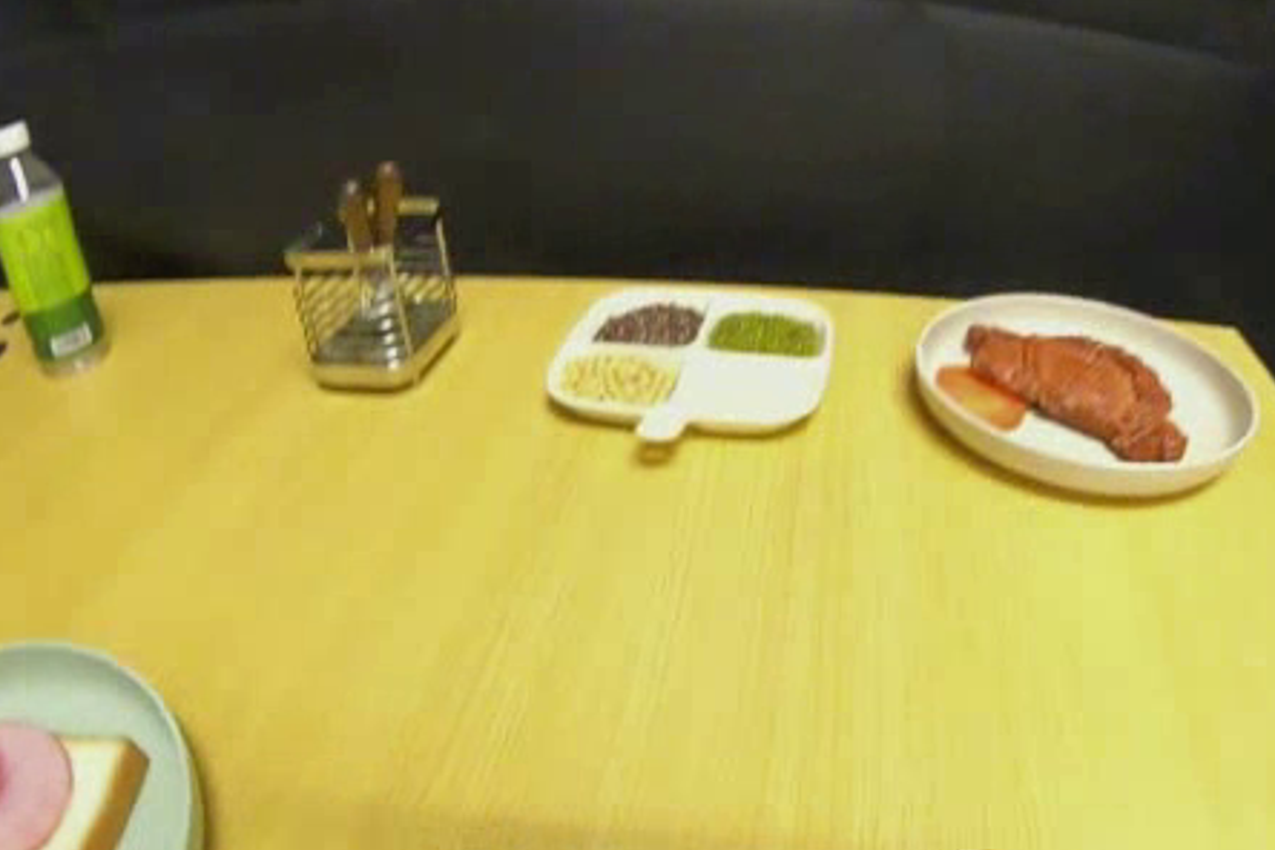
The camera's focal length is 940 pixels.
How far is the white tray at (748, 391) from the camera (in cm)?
56.0
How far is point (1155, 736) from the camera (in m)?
0.324
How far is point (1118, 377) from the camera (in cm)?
49.8
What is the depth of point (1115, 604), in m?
0.386
